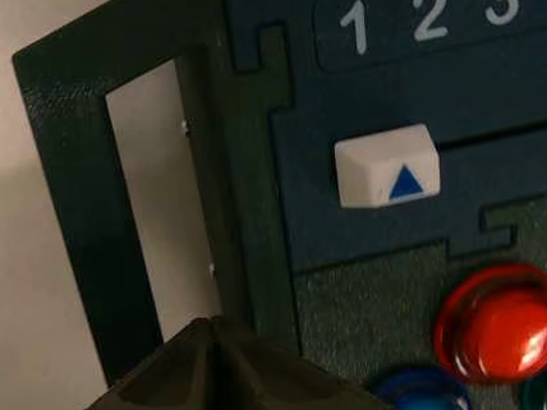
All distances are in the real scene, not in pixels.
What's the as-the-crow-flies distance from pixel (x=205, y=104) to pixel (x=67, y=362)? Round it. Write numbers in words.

six inches

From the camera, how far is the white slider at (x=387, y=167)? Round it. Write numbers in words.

four inches

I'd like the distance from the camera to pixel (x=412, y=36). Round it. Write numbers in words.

five inches

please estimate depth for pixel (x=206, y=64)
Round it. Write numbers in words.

four inches

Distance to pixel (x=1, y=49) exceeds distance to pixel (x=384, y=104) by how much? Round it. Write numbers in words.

two inches

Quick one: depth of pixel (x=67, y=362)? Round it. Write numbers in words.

eight inches

